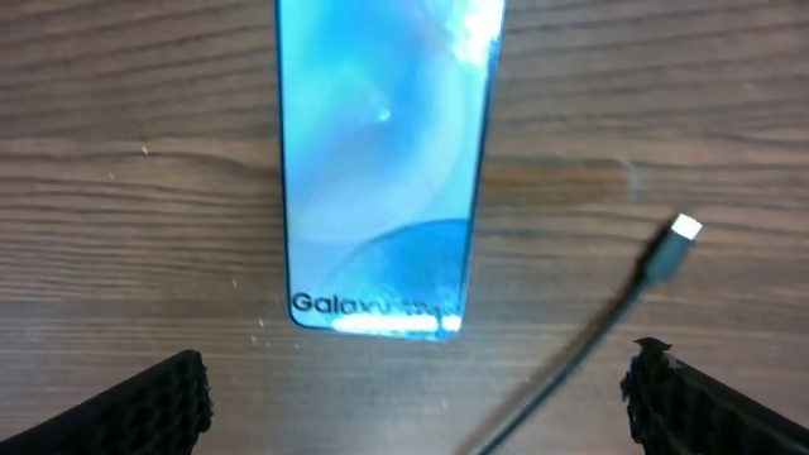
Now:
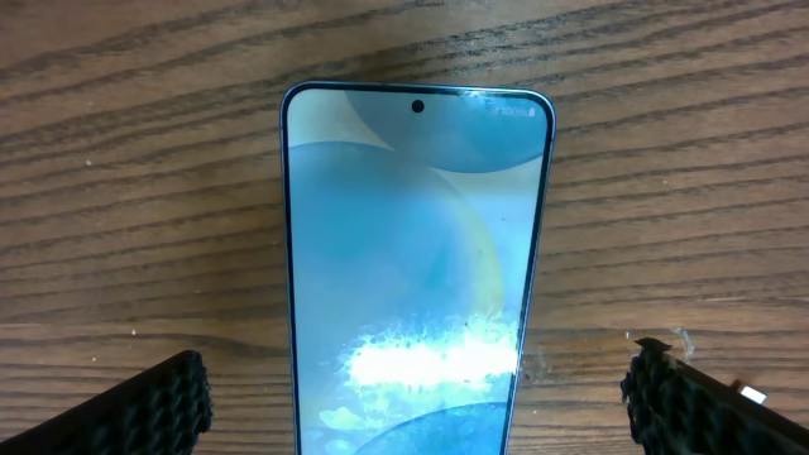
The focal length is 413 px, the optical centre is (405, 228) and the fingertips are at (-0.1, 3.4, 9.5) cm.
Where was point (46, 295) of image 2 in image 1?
[70, 111]
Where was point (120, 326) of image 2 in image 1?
[134, 144]
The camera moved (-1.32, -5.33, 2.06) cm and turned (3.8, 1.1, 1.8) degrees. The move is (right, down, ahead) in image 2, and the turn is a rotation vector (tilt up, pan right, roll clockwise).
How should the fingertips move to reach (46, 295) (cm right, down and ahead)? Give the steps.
In image 1: (70, 111)
Lens distortion: small
Corrected for the turn = (70, 111) rotated by (-3.8, -1.1, -1.8) degrees = (59, 149)
Shift in y = 149 - 295 = -146 px
Pixels from centre = 149 - 228 = -79 px
Depth = (focal length · move down - pixels from centre · move ahead) / shift = (413 · (-5.33) - (-79) · 2.06) / (-146) = (-2201.29 - (-162.74)) / (-146) = -2038.55 / (-146) = 14.0 cm
Right of the camera ≈ -12.4 cm
Down from the camera ≈ 2.3 cm
From the fingertips = (right, down, depth) - fingertips = (-12.4, 2.3, 14.0) - (-0.1, 3.4, 9.5) = (-12.3, -1.1, 4.5) cm
Between the fingers? no
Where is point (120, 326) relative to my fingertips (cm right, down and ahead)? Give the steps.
In image 1: (134, 144)
Lens distortion: small
Corrected for the turn = (134, 144) rotated by (-3.8, -1.1, -1.8) degrees = (123, 180)
Shift in y = 180 - 326 = -146 px
Pixels from centre = 180 - 228 = -48 px
Depth = (focal length · move down - pixels from centre · move ahead) / shift = (413 · (-5.33) - (-48) · 2.06) / (-146) = (-2201.29 - (-98.88)) / (-146) = -2102.41 / (-146) = 14.4 cm
Right of the camera ≈ -10.1 cm
Down from the camera ≈ 3.5 cm
From the fingertips = (right, down, depth) - fingertips = (-10.1, 3.5, 14.4) - (-0.1, 3.4, 9.5) = (-10.0, 0.1, 4.9) cm
Between the fingers? no
